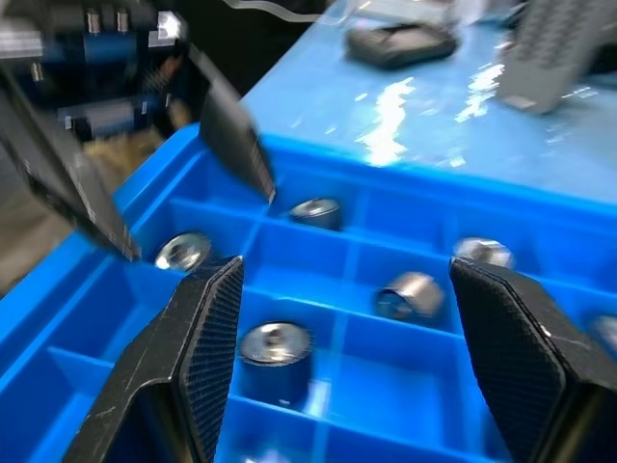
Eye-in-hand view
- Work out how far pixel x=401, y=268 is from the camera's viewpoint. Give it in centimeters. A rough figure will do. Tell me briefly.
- The scene depth at pixel x=401, y=268 is 20 cm.
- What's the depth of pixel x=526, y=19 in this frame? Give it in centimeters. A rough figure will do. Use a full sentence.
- From where the picture was taken, pixel x=526, y=19 is about 44 cm away.
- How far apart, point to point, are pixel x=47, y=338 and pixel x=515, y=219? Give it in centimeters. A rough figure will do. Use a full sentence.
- The actual distance between pixel x=47, y=338 and pixel x=515, y=219 is close to 24 cm.
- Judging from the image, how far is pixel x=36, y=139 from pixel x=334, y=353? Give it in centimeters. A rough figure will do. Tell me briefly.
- Pixel x=36, y=139 and pixel x=334, y=353 are 15 cm apart.
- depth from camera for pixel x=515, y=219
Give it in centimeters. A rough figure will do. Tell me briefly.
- The distance between the lens and pixel x=515, y=219 is 22 cm.
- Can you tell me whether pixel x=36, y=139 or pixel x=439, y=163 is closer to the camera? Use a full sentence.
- When pixel x=36, y=139 and pixel x=439, y=163 are compared by distance to the camera, the closer is pixel x=36, y=139.
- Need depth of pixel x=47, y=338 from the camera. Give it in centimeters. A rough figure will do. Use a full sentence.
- Seen from the camera, pixel x=47, y=338 lies at a depth of 14 cm.
